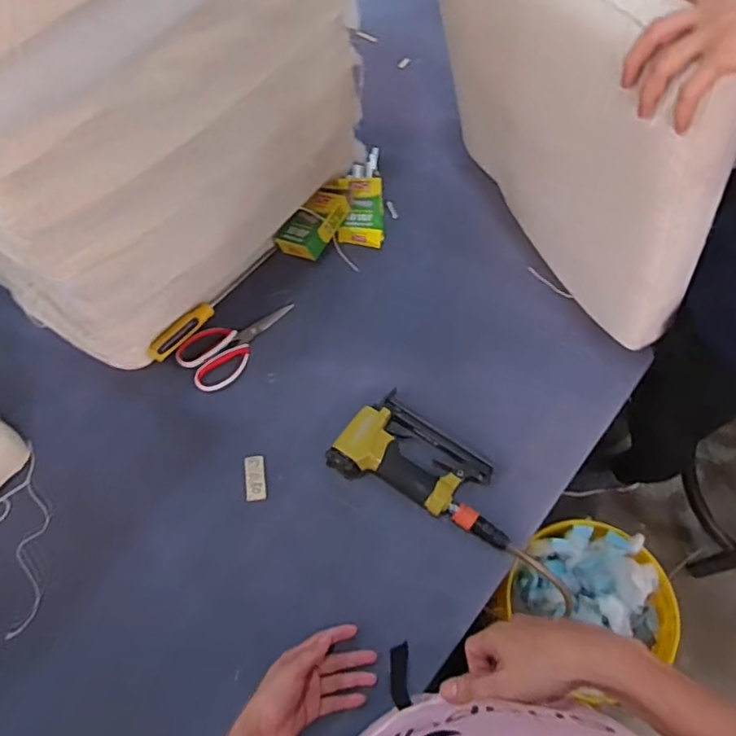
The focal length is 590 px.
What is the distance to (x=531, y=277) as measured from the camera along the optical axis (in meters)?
0.97

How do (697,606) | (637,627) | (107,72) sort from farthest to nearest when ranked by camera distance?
(697,606)
(637,627)
(107,72)

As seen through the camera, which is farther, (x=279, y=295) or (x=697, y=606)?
(x=697, y=606)

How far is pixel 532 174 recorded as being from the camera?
848 mm

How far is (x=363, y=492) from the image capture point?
800mm

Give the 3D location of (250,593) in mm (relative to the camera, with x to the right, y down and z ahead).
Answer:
(-151, 290, 759)

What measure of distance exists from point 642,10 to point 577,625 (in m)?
0.53

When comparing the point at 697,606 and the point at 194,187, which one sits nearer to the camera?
the point at 194,187

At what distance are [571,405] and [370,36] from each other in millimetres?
857

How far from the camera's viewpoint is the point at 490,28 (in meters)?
0.71

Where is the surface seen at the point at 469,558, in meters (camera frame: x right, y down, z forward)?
(0.128, 0.240, 0.748)

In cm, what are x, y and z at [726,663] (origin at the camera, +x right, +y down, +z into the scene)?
(86.4, 71.1, 142.4)

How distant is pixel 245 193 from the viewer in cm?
77.7

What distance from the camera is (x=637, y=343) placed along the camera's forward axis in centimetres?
87.6

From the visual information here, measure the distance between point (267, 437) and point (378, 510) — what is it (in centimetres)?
18.6

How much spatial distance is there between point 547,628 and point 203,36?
2.157 feet

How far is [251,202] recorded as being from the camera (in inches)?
31.36

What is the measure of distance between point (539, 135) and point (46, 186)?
577mm

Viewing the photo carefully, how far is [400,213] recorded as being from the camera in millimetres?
1015

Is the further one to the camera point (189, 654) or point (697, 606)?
point (697, 606)

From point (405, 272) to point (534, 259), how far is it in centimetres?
21.6

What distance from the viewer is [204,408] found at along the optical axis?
0.84 meters

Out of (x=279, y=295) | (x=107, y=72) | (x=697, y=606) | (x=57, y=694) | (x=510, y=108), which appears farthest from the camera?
(x=697, y=606)
